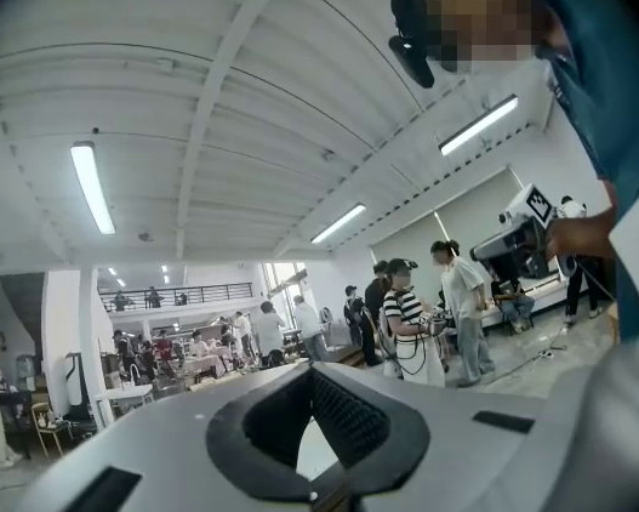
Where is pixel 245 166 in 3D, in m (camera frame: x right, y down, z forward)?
(-0.786, -0.981, 1.788)

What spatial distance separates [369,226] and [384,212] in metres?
0.576

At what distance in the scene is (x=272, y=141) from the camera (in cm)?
161.3

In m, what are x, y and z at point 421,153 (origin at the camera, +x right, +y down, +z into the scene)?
(1.514, -1.520, 2.361)

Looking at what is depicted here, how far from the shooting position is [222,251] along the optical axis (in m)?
3.180

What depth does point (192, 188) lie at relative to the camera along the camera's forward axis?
68.47 inches

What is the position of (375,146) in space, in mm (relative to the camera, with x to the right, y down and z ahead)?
(700, -1359, 2059)

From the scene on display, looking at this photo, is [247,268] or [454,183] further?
[247,268]

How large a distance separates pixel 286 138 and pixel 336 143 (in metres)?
0.573

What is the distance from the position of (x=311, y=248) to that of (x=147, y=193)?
364.3 cm

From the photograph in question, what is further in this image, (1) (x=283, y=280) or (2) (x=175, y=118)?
(1) (x=283, y=280)

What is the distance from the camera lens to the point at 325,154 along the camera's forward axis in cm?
199.7

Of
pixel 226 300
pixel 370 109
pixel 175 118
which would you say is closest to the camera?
pixel 175 118

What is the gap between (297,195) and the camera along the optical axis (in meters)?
2.572

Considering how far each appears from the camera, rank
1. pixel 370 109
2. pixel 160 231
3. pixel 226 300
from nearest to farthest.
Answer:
pixel 370 109 → pixel 160 231 → pixel 226 300

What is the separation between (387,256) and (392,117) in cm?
322.1

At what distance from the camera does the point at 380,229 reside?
4291 millimetres

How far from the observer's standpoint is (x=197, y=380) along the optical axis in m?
2.522

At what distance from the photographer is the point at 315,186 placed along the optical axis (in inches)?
97.63

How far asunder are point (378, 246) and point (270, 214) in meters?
2.882

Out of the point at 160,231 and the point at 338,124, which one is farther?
the point at 160,231

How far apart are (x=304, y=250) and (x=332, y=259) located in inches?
40.11

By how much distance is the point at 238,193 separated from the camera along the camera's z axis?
2113mm
